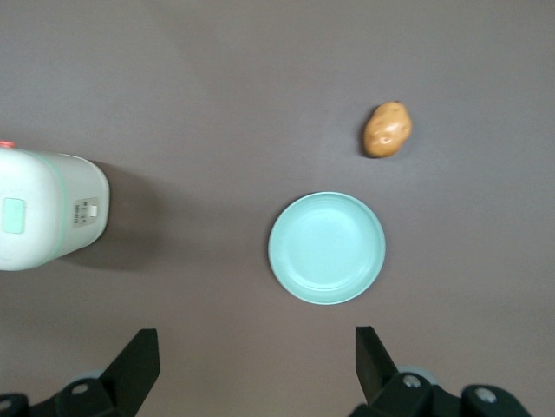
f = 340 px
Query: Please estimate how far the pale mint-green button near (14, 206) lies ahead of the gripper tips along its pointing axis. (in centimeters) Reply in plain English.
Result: The remaining forward travel before the fingers are even with the pale mint-green button near (14, 206) is 26.5 centimeters.
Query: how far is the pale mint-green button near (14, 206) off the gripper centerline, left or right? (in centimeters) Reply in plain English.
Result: In the left-right direction, the pale mint-green button near (14, 206) is displaced from the claw by 32.8 centimeters left.
